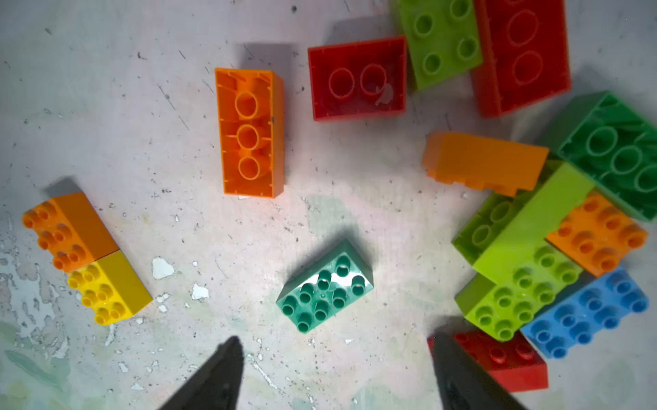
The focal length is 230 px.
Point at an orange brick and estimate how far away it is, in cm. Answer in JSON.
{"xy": [482, 163], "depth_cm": 11.5}
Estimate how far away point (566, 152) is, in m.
0.121
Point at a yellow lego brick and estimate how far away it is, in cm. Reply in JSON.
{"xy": [108, 284], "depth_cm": 18.2}
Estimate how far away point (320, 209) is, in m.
0.165
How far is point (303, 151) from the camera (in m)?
0.155
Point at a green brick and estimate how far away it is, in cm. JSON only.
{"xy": [336, 281], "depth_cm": 15.3}
